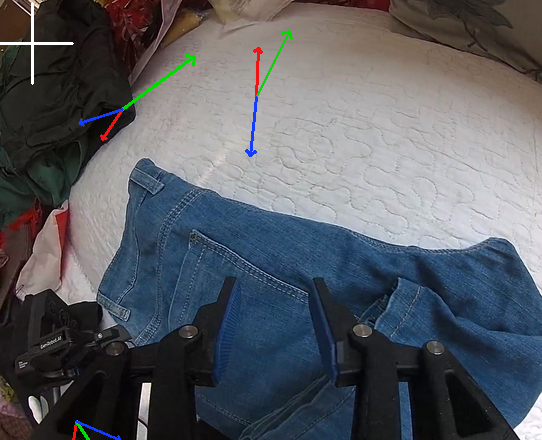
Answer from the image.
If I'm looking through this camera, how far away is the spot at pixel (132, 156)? 32.3 cm
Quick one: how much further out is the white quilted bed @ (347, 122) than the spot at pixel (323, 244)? 5.0 cm
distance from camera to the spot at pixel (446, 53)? 19.5 cm
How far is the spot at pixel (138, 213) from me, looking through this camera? 20.8 cm
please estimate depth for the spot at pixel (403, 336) 11.6 cm
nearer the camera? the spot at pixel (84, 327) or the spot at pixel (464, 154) The spot at pixel (464, 154)
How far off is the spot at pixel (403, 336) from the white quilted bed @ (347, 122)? 18.0 cm
